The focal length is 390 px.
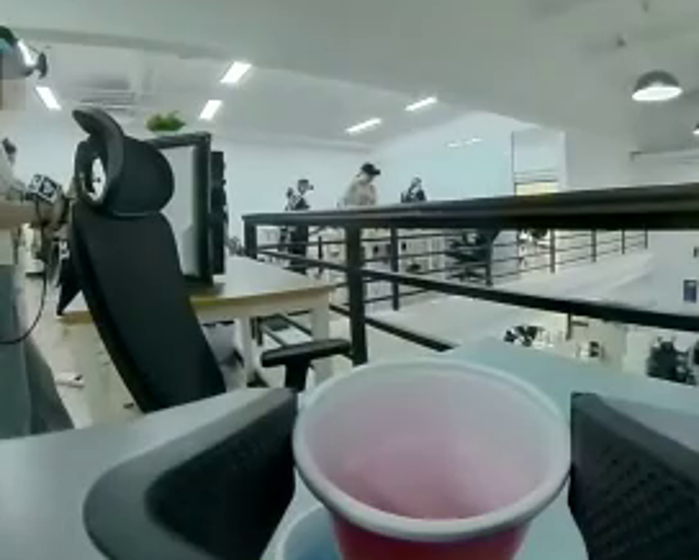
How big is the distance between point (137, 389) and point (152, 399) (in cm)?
2.4

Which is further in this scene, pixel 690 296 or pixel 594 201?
pixel 690 296

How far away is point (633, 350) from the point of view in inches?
233.17

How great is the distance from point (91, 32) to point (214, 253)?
2096 mm

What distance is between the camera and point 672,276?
5.36 meters

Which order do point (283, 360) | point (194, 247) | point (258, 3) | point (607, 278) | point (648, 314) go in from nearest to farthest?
point (648, 314) → point (283, 360) → point (194, 247) → point (258, 3) → point (607, 278)

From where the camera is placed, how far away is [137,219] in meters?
0.71

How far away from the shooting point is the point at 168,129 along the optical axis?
1495 millimetres

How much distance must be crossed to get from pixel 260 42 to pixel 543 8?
3221 millimetres

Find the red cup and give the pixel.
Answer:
(425,517)

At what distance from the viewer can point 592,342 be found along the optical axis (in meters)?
6.73

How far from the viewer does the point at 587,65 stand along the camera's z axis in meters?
4.15

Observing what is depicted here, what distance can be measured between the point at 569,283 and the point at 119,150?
4983 mm

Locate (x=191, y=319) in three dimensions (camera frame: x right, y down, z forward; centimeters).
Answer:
(-35.0, 9.3, 87.6)

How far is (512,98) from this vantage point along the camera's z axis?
411.6 cm

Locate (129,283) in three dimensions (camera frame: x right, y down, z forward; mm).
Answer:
(-321, 13, 560)

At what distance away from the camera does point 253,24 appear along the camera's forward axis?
261.3 centimetres

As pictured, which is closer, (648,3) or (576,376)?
(576,376)
